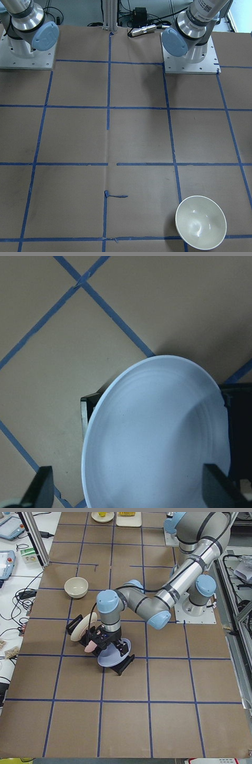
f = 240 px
Input: side-to-side offset of the blue plate near <158, 435> from fingertips
[cm]
Output: To be in line with the blue plate near <158, 435>, the fingertips should slide 4.7 cm right.
Input: How much more must the gripper move forward for its fingers to be level with the blue plate near <158, 435> (cm)?
Output: Along the tool axis, the blue plate near <158, 435> sits beyond the tool tip by 12.0 cm.
